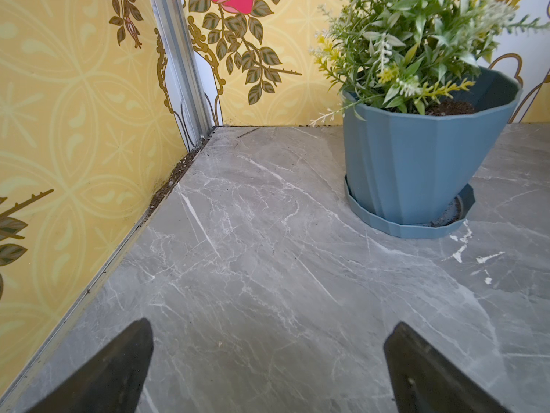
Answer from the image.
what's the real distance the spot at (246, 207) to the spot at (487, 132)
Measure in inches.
9.5

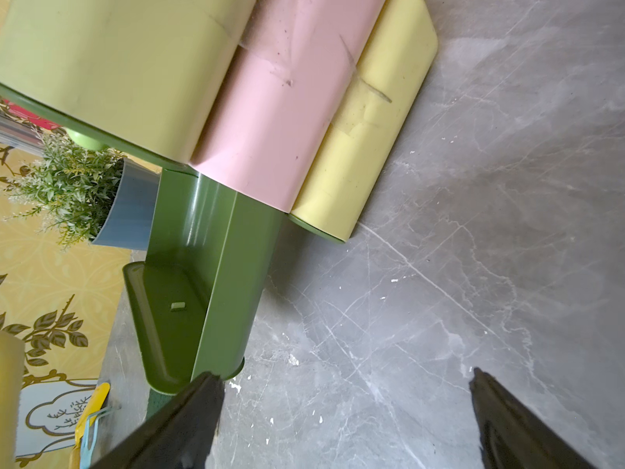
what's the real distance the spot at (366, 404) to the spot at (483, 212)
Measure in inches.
6.6

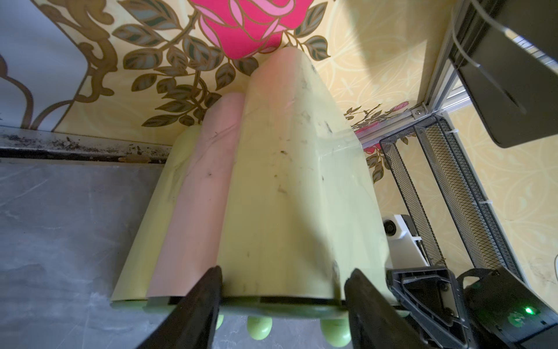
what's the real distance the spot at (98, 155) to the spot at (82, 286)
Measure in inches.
5.2

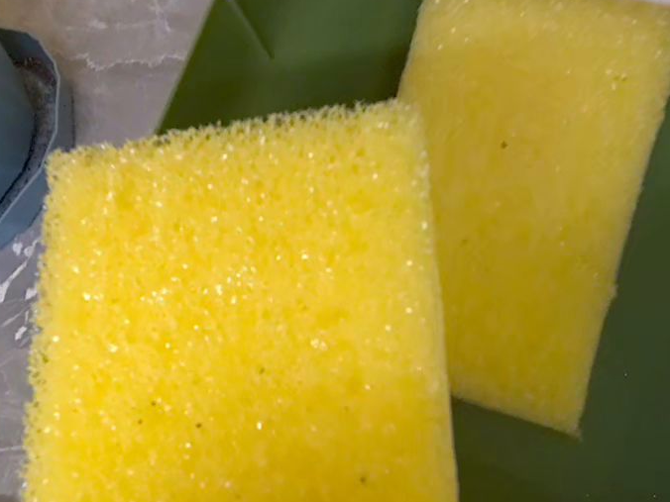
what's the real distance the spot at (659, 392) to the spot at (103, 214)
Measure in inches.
5.6

